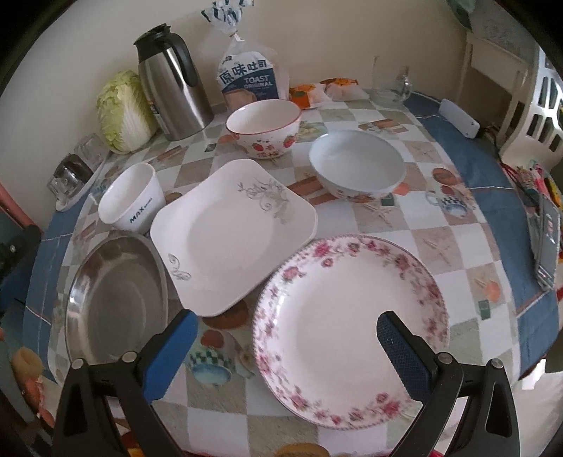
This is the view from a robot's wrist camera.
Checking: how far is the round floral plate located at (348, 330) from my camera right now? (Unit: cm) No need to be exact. Looks like 19 cm.
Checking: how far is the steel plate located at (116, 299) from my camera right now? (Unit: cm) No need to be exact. Looks like 23 cm.
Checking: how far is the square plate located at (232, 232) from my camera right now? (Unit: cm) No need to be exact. Looks like 25 cm.
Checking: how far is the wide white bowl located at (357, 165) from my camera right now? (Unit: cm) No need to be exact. Looks like 25 cm.
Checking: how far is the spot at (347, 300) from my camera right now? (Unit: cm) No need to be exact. Looks like 20 cm.
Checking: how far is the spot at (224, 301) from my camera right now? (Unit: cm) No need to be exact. Looks like 19 cm.
